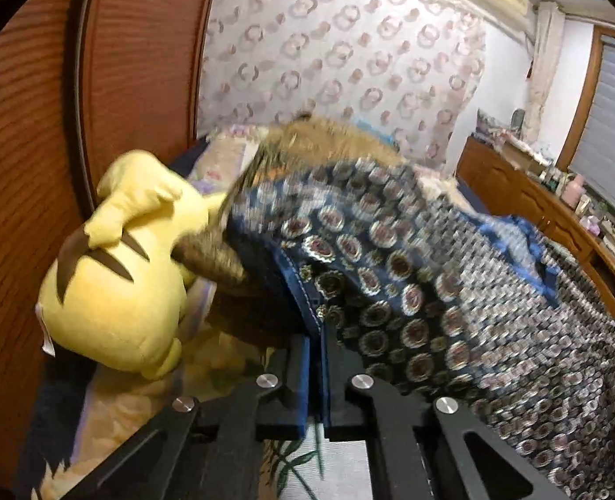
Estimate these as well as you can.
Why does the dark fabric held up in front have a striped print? It isn't striped; it has round motifs.
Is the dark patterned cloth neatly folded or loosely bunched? Loosely bunched
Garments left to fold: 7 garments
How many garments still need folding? 7 garments
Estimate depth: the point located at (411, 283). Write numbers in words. fourteen centimetres
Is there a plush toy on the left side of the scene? Yes, there is.
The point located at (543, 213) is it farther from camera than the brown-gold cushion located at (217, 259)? yes
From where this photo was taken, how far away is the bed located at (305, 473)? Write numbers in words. ten centimetres
